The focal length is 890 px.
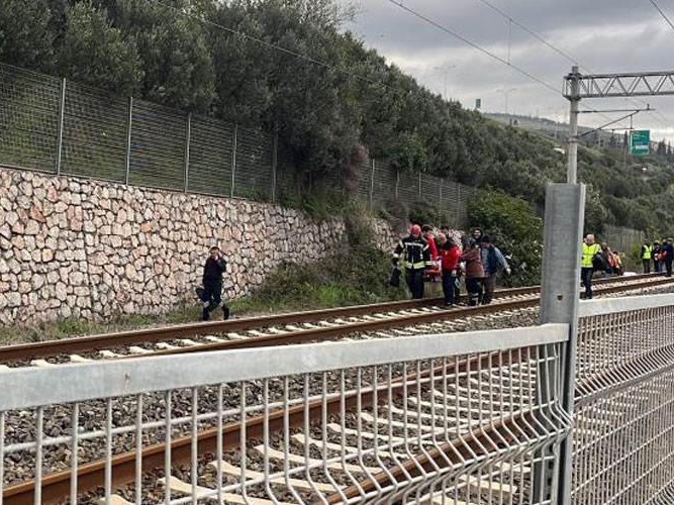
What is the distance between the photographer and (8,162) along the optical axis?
15.7m

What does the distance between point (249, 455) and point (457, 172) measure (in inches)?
1317

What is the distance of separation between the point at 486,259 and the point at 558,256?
16520 millimetres

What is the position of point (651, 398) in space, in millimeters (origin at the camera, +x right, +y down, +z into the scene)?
(1935, 899, 5525)

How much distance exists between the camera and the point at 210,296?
17100 millimetres

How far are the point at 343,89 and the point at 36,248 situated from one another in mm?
12594

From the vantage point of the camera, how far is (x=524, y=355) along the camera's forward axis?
12.4 feet

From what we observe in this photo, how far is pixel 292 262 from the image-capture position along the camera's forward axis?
23192 mm

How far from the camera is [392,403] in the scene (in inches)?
117

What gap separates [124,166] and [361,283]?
7930mm

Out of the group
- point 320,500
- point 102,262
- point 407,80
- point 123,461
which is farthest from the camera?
point 407,80

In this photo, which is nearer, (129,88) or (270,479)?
(270,479)

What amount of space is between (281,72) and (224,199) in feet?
15.3

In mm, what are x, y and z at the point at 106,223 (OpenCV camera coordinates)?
(-4551, -569, 17608)

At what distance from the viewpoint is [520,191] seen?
44069 millimetres

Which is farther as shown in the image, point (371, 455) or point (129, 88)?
point (129, 88)

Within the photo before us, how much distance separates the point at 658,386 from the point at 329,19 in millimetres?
22680

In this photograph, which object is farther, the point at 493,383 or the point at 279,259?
the point at 279,259

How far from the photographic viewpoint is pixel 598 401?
4.48 m

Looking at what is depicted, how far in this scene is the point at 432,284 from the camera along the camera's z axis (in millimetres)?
26032

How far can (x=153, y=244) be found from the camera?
61.6ft

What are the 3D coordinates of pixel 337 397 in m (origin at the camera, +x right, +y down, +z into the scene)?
(0.00, 0.49, 3.00)

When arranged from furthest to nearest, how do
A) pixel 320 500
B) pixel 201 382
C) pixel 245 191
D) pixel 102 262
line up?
pixel 245 191, pixel 102 262, pixel 320 500, pixel 201 382
